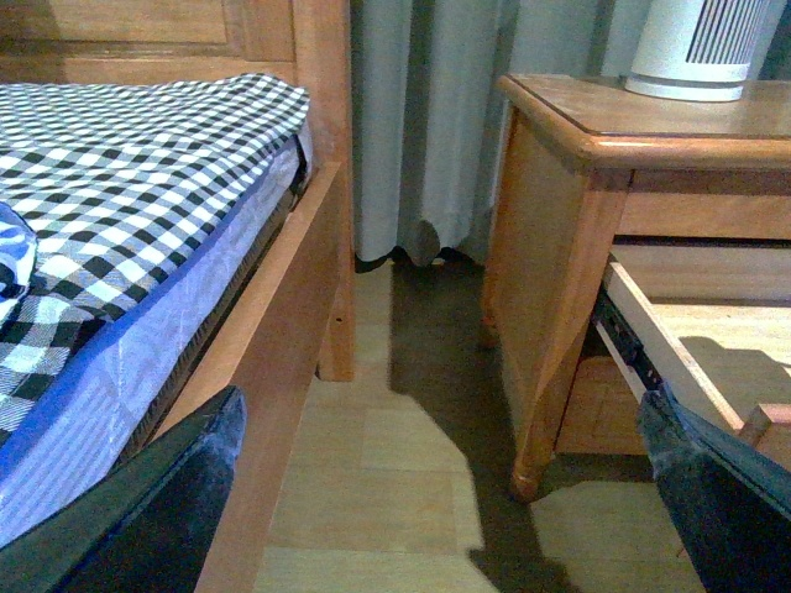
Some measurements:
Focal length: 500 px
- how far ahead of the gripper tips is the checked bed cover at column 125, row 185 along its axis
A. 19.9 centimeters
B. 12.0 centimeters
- A.
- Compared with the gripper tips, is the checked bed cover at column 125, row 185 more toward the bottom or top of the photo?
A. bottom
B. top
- B.
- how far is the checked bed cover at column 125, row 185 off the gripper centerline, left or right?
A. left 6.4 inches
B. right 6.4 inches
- A.
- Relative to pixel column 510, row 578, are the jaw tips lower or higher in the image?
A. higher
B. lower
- A.
